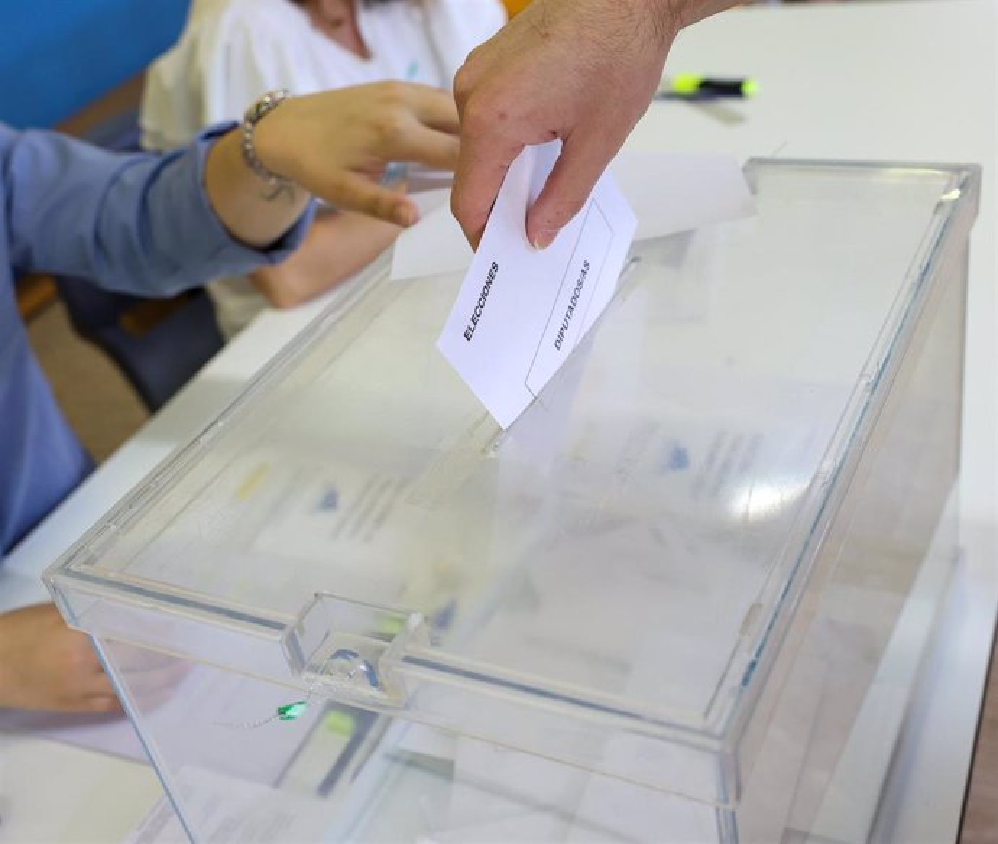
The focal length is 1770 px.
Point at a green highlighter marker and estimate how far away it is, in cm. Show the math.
Location: (706, 87)
Edge pixels: (655, 94), (758, 87)
Size in the image = √((758 − 655)² + (94 − 87)²) = 103 px
True size ≈ 8.5 cm
Depth = focal length × true size / size in the image = 1770 × 8.5 / 103 = 146.1 cm
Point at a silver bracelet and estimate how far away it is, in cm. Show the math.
Location: (248, 138)
Edge pixels: (261, 97), (269, 185)
Size in the image = √((269 − 261)² + (185 − 97)²) = 88 px
True size ≈ 5.5 cm
Depth = focal length × true size / size in the image = 1770 × 5.5 / 88 = 110.6 cm
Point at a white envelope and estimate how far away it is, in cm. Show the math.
Location: (532, 289)
Edge pixels: (483, 402), (605, 174)
Size in the image = √((605 − 483)² + (402 − 174)²) = 259 px
True size ≈ 11.9 cm
Depth = focal length × true size / size in the image = 1770 × 11.9 / 259 = 81.3 cm
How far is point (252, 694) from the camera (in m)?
0.826
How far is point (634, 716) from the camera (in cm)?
69.1
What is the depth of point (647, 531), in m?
0.773
